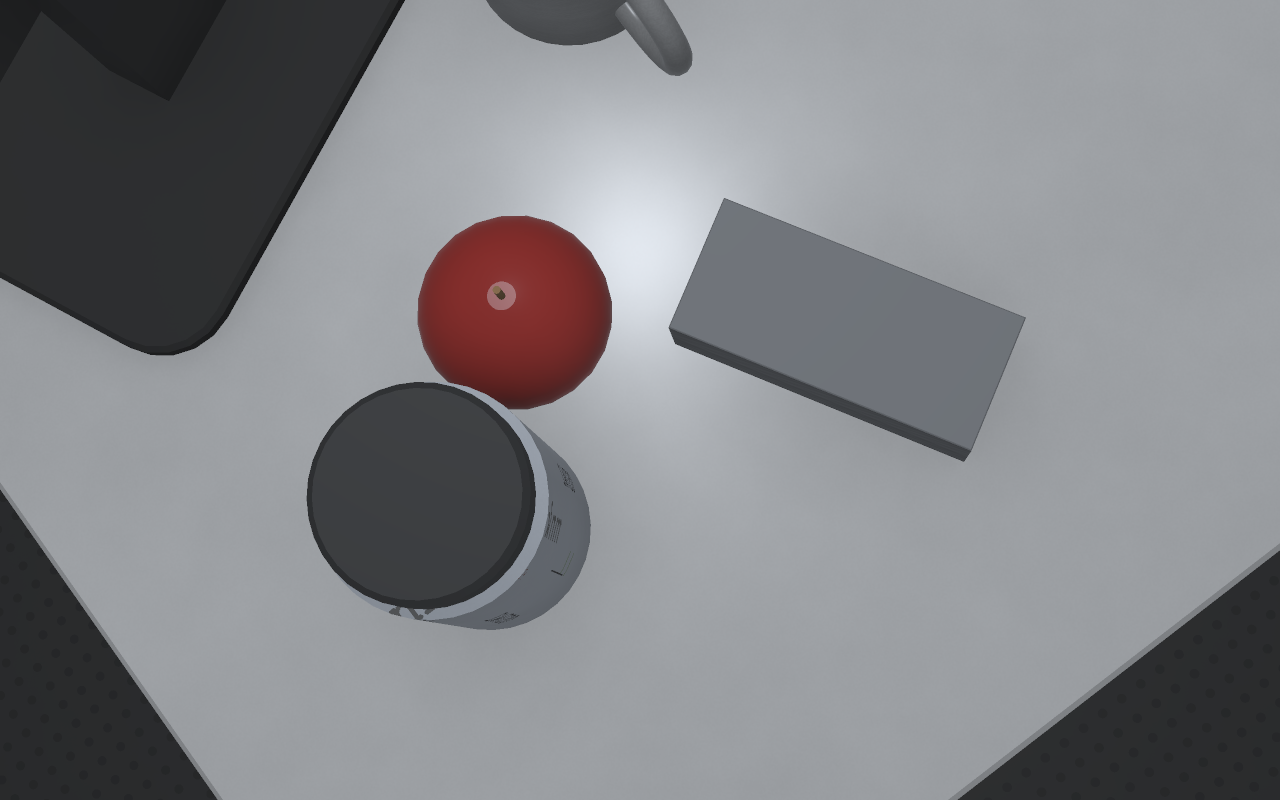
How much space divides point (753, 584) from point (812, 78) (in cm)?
17.7

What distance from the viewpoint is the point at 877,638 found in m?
0.683

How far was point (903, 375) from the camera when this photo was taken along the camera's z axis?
66.0 cm

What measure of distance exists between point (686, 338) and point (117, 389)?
0.667 feet

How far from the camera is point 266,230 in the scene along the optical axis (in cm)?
71.1

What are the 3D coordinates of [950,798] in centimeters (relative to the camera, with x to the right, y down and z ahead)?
(10.2, 13.1, 67.4)

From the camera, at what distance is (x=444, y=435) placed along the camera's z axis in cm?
56.5

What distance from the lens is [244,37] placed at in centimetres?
72.0

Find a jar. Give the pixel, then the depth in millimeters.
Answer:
(447, 508), 562 millimeters

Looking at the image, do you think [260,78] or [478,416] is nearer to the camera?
[478,416]

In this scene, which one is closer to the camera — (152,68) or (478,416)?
(478,416)

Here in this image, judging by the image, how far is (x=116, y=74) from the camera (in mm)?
722

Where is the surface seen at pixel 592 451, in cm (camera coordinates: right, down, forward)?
(-1.6, 1.8, 69.9)

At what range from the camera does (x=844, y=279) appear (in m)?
0.666

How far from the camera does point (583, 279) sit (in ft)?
2.159

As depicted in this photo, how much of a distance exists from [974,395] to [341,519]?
21.4 cm

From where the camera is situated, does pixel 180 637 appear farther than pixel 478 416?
Yes

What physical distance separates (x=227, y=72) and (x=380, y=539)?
0.758 feet
